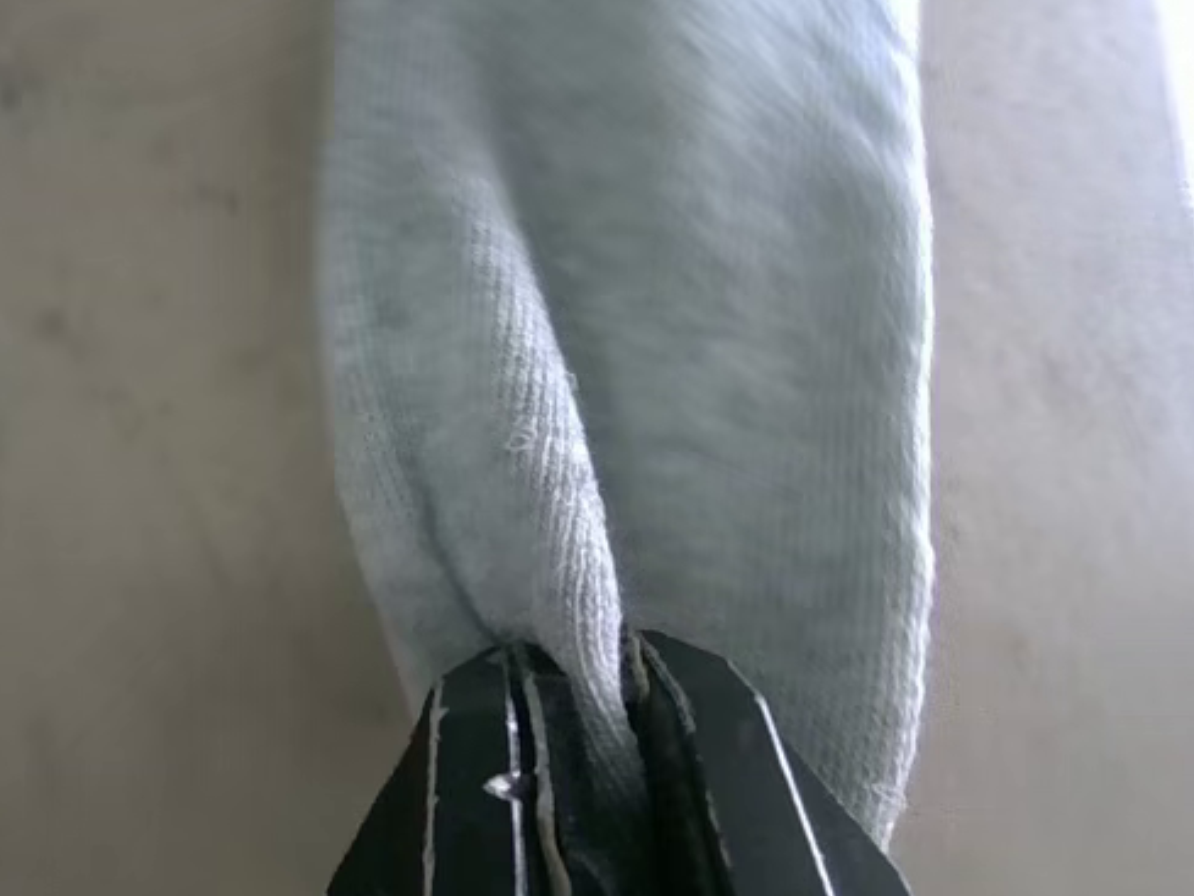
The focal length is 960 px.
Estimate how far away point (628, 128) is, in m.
0.110
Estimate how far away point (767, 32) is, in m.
0.117
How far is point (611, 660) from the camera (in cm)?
8.3
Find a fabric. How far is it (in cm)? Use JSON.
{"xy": [628, 225], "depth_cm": 10.8}
